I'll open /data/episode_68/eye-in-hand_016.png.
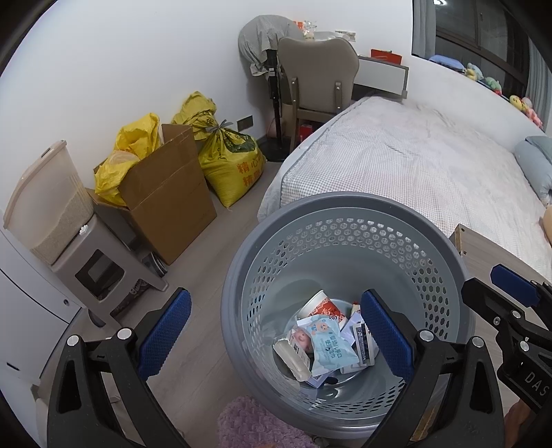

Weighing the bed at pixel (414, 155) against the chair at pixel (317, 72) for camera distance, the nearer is the bed.
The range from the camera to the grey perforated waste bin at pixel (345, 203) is 25 cm.
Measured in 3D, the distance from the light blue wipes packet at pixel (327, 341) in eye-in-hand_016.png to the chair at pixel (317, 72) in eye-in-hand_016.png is 120 cm.
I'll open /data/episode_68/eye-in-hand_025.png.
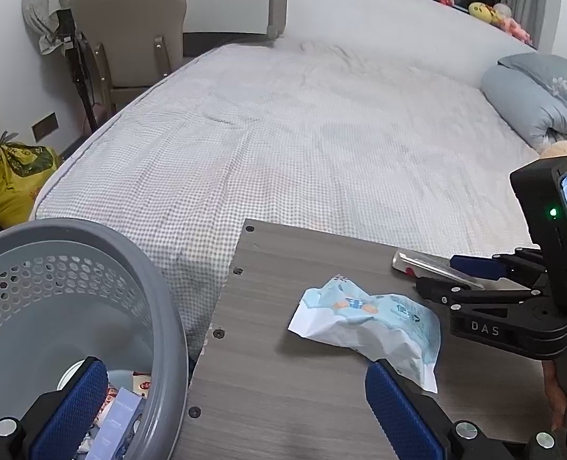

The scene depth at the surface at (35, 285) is 25 cm.
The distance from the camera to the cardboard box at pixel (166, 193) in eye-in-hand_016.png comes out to 77 cm.
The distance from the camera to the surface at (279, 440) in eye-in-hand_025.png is 16 cm.
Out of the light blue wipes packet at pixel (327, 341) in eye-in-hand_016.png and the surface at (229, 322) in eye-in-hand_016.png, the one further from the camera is the light blue wipes packet at pixel (327, 341) in eye-in-hand_016.png.
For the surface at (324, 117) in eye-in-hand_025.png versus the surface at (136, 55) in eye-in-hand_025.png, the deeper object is the surface at (136, 55) in eye-in-hand_025.png.
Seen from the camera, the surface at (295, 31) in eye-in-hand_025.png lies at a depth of 144 cm.
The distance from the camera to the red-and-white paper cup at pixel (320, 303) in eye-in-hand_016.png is 35 cm.
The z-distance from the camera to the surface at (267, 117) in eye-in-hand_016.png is 155 cm.
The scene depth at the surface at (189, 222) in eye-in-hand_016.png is 97 cm.
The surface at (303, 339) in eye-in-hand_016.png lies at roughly 32 cm from the camera.
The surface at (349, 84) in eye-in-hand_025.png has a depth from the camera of 93 cm.
